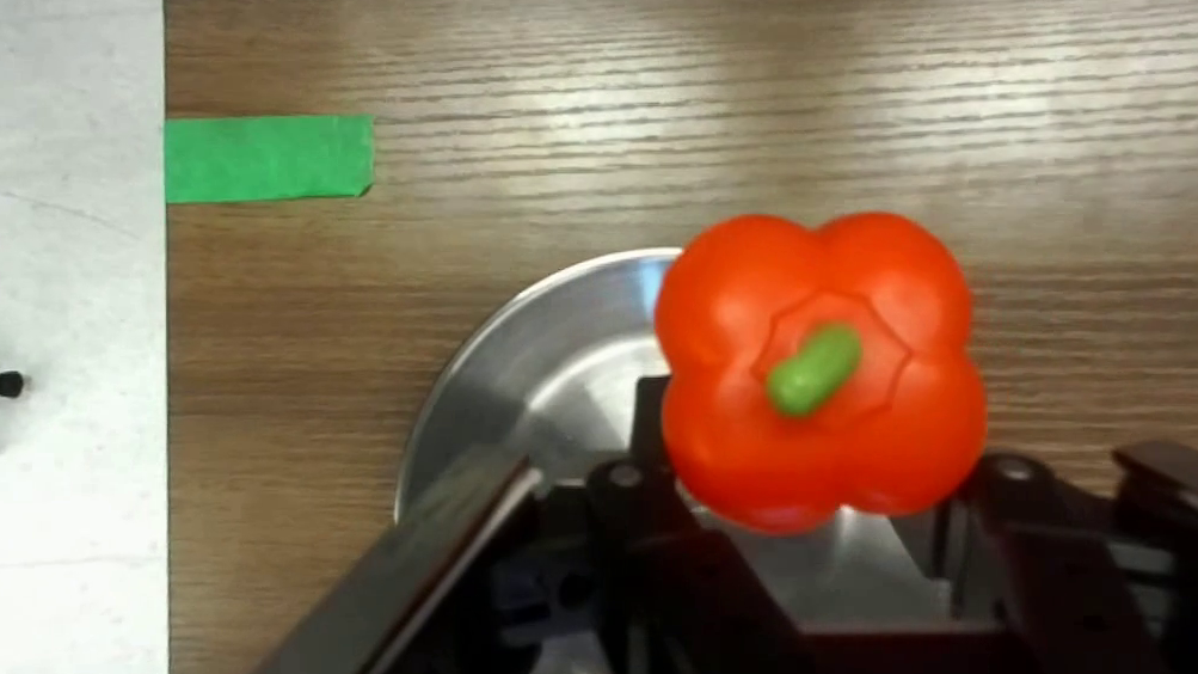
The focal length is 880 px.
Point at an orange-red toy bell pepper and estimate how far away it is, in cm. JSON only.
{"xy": [822, 435], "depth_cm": 11.4}
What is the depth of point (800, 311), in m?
0.116
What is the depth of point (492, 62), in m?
0.245
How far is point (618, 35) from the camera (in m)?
0.244
